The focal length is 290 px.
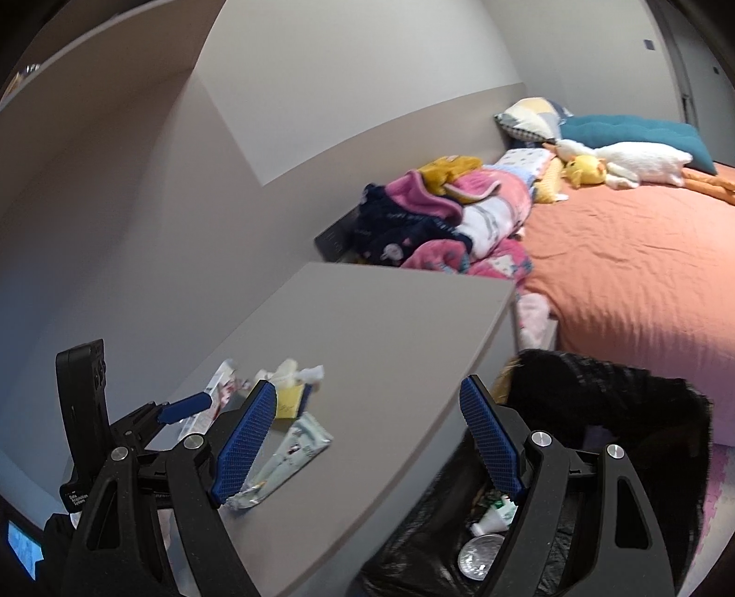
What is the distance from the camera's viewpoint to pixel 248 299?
1.968 ft

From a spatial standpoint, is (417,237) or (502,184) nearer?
(417,237)

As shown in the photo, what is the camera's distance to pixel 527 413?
0.384 metres

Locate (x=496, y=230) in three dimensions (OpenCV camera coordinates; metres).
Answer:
(0.346, -0.187, 0.700)

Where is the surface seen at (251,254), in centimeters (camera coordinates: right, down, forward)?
(-25.6, -9.9, 58.8)

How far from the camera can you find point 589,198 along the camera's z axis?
84.0cm

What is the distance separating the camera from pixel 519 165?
1093mm

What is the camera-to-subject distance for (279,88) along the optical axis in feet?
1.778

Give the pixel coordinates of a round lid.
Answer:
(480,556)

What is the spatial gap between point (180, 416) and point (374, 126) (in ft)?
2.816

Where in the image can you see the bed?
(647, 284)

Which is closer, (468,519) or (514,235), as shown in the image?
(468,519)

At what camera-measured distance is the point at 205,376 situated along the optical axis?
1.598 feet

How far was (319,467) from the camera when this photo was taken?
9.65 inches

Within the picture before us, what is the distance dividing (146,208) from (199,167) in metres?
0.139

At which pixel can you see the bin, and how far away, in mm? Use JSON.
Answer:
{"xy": [601, 405], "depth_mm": 267}

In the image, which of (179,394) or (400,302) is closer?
(400,302)

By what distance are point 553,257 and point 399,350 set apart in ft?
2.167

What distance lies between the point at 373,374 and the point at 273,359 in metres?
0.194

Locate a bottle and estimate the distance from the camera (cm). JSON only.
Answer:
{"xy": [496, 516], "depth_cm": 30.9}

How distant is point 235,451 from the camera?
0.240 feet
